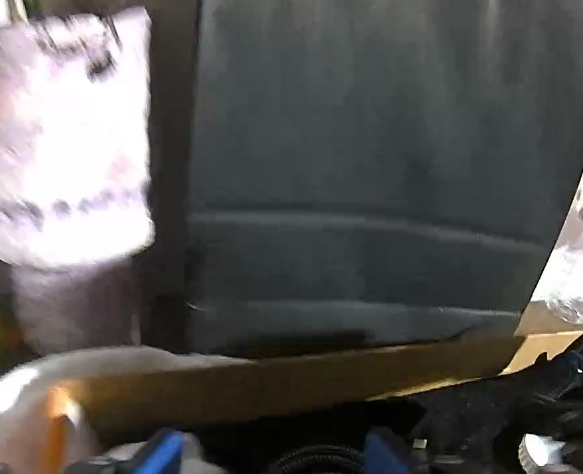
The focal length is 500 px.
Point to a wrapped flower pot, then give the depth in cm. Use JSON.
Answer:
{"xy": [60, 136], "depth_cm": 24.0}

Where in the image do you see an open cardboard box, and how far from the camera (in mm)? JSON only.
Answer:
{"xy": [280, 382], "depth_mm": 228}

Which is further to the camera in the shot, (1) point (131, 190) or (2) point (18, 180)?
(1) point (131, 190)

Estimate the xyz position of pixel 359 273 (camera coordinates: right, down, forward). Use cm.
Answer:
(4.4, 2.3, 31.8)

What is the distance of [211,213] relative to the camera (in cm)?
28.6

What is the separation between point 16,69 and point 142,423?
0.189 metres

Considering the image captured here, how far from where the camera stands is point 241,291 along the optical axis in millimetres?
312

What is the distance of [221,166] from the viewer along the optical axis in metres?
0.274

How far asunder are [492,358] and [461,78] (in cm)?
16.2

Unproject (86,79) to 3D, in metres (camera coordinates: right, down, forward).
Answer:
(-0.103, -0.084, 0.232)

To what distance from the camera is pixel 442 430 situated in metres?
0.249

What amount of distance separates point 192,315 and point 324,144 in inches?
5.33

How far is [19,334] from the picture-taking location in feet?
1.063

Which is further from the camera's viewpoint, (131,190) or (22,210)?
(131,190)

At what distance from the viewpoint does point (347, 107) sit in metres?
0.271

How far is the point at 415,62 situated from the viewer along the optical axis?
0.863ft

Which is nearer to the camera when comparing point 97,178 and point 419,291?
point 97,178

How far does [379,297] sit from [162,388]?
169 mm

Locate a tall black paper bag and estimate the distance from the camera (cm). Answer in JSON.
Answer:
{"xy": [400, 136], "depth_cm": 28.1}

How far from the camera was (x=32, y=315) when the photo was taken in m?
0.311
